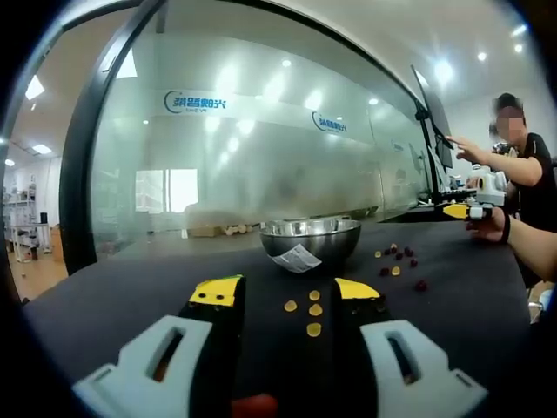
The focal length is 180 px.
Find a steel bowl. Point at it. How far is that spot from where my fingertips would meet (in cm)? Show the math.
Where the fingertips would meet: at (280, 271), depth ≈ 12.4 cm
Steel bowl: at (329, 239), depth ≈ 26.7 cm
Ahead = object depth − fingertip depth = 26.7 − 12.4 = 14.3 cm
Right of the fingertips ≈ 7.1 cm
Down from the fingertips ≈ 0.7 cm
Distance = √(ahead² + right² + down²) = √(14.3² + 7.1² + 0.7²) = 16.0 cm
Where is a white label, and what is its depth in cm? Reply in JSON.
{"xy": [297, 260], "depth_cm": 28.3}
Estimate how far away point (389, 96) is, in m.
1.44
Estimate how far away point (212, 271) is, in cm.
37.5
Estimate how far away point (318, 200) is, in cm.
82.8
